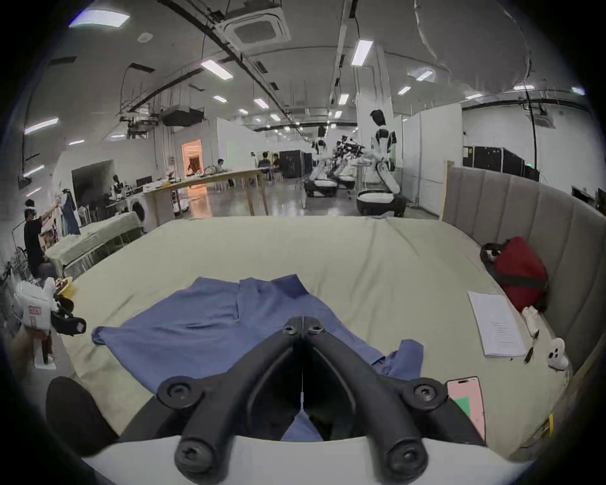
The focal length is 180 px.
Any shirt in view?
Yes.
Find the depth of point (312,102). Give it in metres.
6.67 metres.
If you stretched a string from the crumpled sleeve at (405,358) straight to point (365,93), how long would it be in metres?
6.46 metres.
